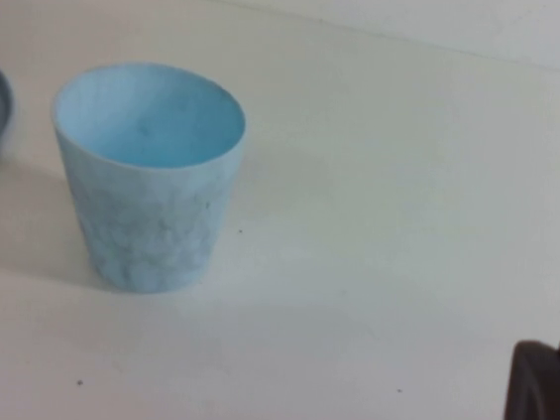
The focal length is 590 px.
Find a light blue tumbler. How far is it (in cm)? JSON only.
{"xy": [150, 176], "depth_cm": 22.1}
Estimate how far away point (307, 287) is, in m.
0.308
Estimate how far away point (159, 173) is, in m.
0.220
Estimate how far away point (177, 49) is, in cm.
45.5
